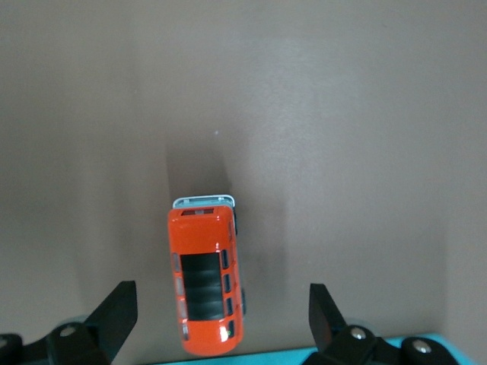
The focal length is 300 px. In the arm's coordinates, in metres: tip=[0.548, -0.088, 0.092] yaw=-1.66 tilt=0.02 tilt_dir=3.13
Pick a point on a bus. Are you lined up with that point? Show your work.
Bus: pixel (207, 279)
Going straight down, the gripper lands at: (228, 264)
Offset right in the picture ≈ -0.014 m
Offset up in the picture ≈ -0.009 m
Picture right, in the arm's axes = (cos(yaw), sin(yaw)) = (cos(-1.66), sin(-1.66)) = (-0.089, -0.996)
Picture up, in the arm's axes = (-sin(yaw), cos(yaw)) = (0.996, -0.089)
Move = offset right × picture right + offset up × picture up = -0.014 × (-0.089, -0.996) + (-0.009) × (0.996, -0.089) = (-0.008, 0.015) m
New position = tip + move = (0.548, -0.088) + (-0.008, 0.015) = (0.540, -0.073) m
Length of the move = √((-0.008)² + 0.015²) = 0.017 m
Lined up (within 0.02 m)? 0.017 < 0.02, so yes
